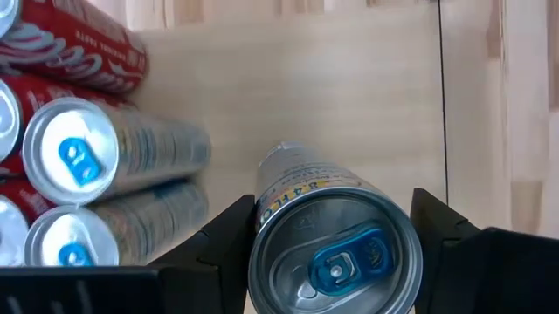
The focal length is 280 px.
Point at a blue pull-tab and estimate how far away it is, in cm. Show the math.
Position in the image: (76, 153)
Edge pixels: (66, 139), (93, 180)
Span in the image = sqrt((93 - 66)**2 + (180 - 139)**2) = 49 px
Physical span ~ 2.5 cm
Depth = focal length * physical span / span in the image = 280 * 2.5 / 49 = 14.3 cm
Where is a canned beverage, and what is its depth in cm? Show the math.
Position in the image: (336, 260)
Edge pixels: (257, 227), (412, 227)
Span in the image = 412 - 257 = 155 px
Physical span ~ 4.5 cm
Depth = focal length * physical span / span in the image = 280 * 4.5 / 155 = 8.1 cm
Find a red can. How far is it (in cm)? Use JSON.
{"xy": [65, 43], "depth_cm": 17.9}
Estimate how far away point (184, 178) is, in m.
0.268
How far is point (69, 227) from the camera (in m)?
0.138
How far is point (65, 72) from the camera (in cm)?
19.3
